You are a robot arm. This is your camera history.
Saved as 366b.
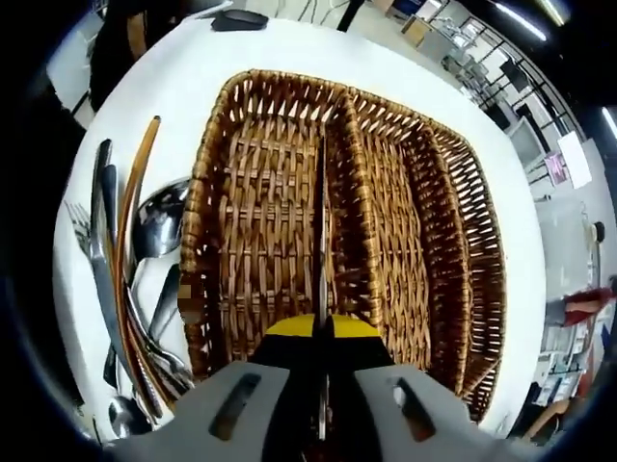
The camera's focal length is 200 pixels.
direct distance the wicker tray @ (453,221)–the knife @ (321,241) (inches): 4.1
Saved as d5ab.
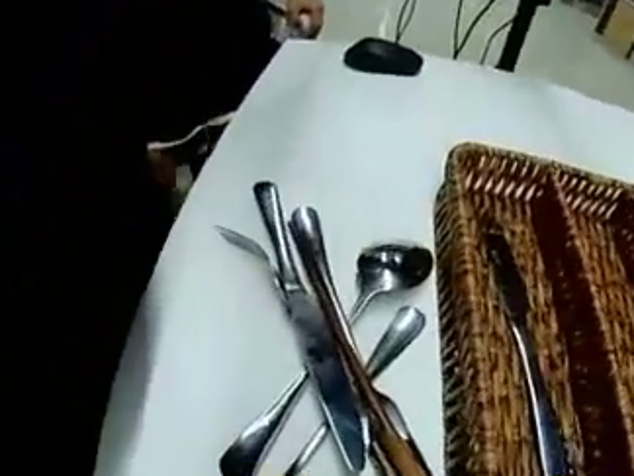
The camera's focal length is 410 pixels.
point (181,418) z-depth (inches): 8.1
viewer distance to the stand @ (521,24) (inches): 25.1
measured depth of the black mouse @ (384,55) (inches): 18.9
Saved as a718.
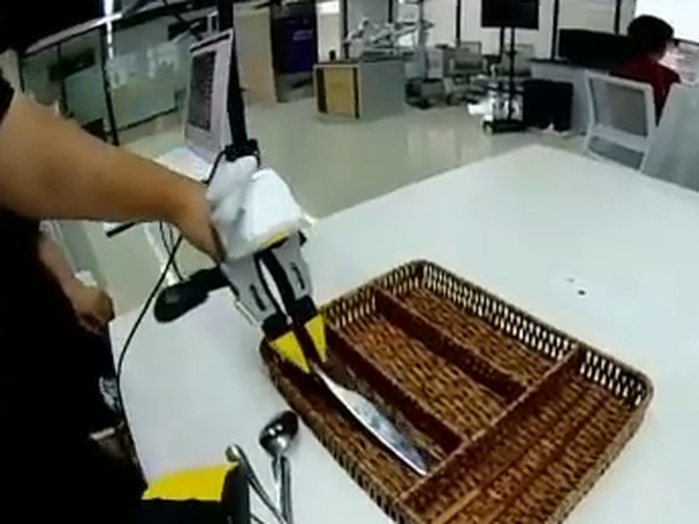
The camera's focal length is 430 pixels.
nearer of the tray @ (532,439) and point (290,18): tray @ (532,439)
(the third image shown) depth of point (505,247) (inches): 26.4
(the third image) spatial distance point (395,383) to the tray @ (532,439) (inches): 5.5
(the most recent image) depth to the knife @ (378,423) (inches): 15.3
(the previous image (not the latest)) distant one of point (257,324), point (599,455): point (257,324)
